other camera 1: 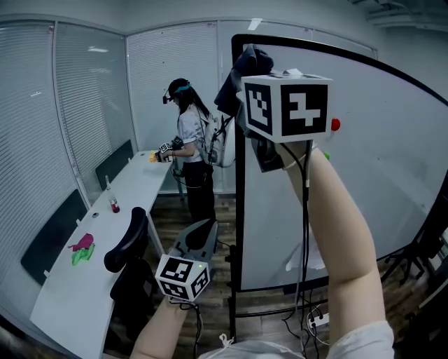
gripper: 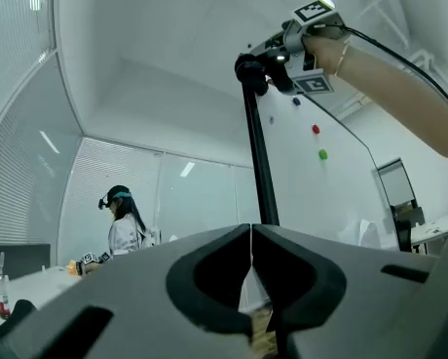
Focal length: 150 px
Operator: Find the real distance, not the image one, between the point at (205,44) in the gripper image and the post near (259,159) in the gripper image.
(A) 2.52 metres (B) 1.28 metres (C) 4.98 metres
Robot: (A)
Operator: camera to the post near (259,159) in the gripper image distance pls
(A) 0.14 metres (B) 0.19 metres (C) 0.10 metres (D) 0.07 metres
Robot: (B)
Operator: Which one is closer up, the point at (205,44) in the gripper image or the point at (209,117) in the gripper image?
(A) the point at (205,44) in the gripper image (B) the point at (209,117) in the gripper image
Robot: (A)
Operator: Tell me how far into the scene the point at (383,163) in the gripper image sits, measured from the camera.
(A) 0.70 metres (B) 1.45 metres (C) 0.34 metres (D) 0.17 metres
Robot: (B)
